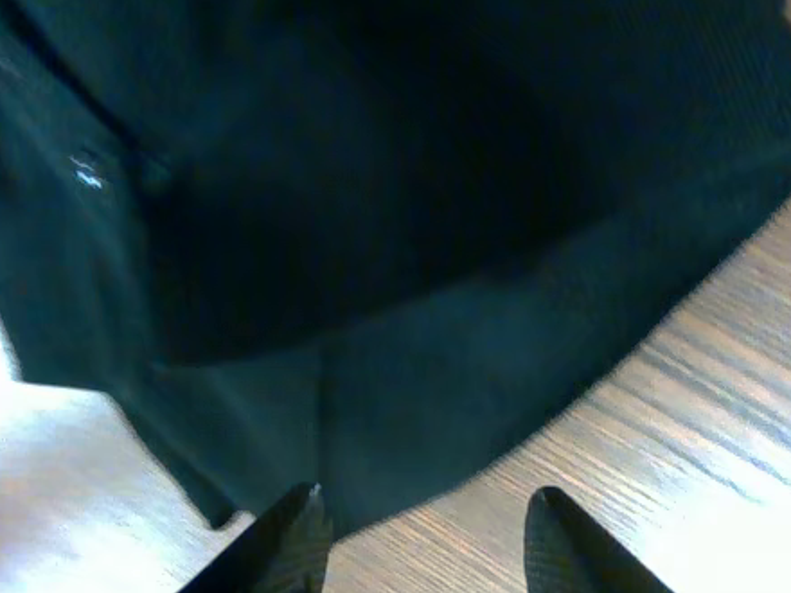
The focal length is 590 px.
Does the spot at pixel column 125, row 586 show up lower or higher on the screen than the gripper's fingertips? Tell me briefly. In the camera image, the spot at pixel column 125, row 586 appears lower than the gripper's fingertips.
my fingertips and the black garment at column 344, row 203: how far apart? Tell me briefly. My estimate: 95 mm.
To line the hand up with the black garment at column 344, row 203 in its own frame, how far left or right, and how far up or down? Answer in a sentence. It's 23 mm to the left and 28 mm up.
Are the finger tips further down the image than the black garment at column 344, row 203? Yes.
